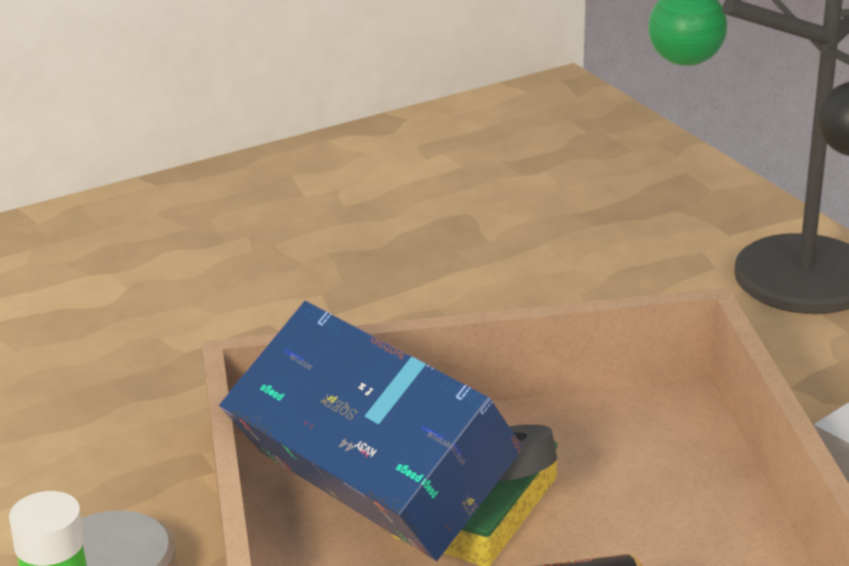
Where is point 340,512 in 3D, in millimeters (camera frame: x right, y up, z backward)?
(-59, -160, -1262)

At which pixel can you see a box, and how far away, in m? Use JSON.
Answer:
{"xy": [373, 428], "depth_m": 1.162}

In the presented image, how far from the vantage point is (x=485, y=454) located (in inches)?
45.66

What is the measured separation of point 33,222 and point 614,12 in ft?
7.707

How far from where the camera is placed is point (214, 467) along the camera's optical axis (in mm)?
1315

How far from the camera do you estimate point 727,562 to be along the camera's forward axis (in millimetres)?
1210

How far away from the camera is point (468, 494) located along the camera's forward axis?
3.813 feet

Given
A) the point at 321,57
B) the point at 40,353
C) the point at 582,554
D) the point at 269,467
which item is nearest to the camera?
the point at 582,554

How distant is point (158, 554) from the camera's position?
1176 mm

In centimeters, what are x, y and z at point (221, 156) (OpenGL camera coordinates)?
(-19.7, 12.3, -175.0)

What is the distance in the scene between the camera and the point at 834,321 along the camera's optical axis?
147.3 cm

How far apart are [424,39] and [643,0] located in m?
2.130

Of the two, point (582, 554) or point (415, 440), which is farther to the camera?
point (582, 554)

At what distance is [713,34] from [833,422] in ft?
1.276

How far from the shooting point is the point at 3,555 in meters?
1.232

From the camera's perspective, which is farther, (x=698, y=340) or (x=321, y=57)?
(x=321, y=57)

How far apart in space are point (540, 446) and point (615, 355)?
0.191 m

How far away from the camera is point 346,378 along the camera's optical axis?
119.5 cm
